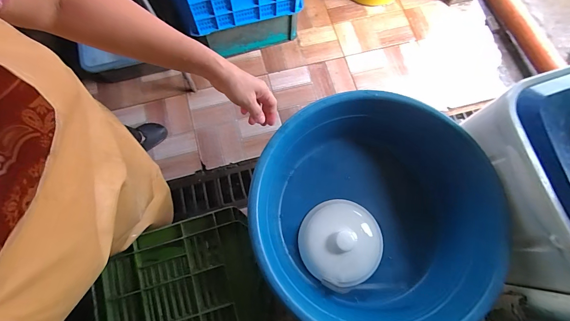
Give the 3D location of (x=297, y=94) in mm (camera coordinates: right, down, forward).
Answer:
(60, -307, 1366)

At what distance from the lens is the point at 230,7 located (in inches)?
44.35

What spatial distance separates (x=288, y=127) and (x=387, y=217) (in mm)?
341

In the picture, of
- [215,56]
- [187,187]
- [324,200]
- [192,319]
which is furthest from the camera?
[187,187]

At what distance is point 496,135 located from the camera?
58.9cm

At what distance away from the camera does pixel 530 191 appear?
0.531m

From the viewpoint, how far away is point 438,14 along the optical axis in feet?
4.745

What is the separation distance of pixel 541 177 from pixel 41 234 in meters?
0.682

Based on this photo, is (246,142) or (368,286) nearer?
(368,286)

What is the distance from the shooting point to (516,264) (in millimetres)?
608

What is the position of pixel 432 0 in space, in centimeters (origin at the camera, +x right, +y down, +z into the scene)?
(72.9, -79.1, 145.2)

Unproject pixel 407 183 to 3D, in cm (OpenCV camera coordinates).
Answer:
(29.5, 5.5, 70.5)

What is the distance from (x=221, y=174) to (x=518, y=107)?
1035 millimetres

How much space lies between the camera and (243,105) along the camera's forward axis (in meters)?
0.483

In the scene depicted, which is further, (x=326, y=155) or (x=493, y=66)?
(x=493, y=66)

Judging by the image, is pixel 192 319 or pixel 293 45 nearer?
pixel 192 319

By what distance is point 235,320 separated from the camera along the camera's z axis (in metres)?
0.585

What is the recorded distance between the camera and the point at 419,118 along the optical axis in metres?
0.645

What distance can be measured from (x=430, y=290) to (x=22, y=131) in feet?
2.279

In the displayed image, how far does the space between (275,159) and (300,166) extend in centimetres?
13.0

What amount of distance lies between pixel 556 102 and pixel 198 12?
1.087 m

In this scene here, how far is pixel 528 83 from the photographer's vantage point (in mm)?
559

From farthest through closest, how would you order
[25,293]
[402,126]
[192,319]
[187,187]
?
[187,187], [402,126], [192,319], [25,293]
